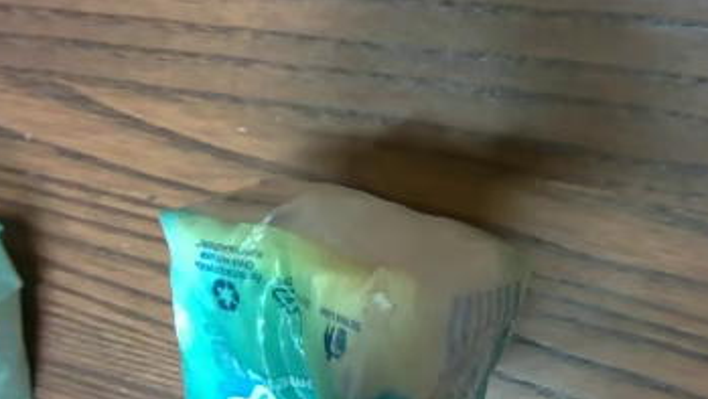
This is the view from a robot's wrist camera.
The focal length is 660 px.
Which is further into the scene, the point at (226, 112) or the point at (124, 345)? The point at (124, 345)
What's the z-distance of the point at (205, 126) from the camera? 145 millimetres
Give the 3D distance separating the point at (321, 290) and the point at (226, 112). 69 millimetres
